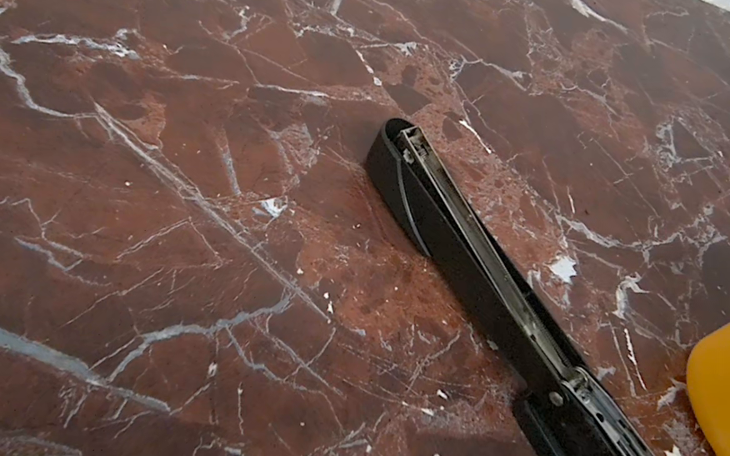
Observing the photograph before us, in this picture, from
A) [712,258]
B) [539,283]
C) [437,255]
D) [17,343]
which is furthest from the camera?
[712,258]

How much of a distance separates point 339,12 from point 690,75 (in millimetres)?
369

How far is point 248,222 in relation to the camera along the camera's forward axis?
0.829 feet

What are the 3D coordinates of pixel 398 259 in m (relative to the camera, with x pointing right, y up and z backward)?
(0.015, -0.014, -0.282)

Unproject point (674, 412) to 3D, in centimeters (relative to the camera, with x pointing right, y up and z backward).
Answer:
(16.1, -9.0, -31.6)

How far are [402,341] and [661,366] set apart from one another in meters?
0.163

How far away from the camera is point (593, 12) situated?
1.739 ft

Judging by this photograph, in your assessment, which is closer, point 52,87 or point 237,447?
point 237,447

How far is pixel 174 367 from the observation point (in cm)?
20.8

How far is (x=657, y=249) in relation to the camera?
383 millimetres

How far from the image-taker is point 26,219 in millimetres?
208

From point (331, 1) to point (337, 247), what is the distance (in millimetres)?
176

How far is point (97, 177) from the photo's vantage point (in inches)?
9.03

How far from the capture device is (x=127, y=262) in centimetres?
21.8

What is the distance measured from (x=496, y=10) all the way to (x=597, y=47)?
0.106 metres

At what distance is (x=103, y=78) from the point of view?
0.255m

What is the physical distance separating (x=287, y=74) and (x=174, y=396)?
17.8cm

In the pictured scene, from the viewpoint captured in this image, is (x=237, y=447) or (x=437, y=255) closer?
(x=237, y=447)

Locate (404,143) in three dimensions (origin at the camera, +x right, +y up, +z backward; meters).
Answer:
(0.018, 0.039, -0.281)

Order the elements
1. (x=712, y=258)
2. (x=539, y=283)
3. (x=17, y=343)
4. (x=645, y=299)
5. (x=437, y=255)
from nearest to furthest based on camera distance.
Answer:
(x=17, y=343), (x=437, y=255), (x=539, y=283), (x=645, y=299), (x=712, y=258)

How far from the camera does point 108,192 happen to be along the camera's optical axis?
229 millimetres

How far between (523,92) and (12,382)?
0.354m

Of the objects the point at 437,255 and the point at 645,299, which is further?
the point at 645,299
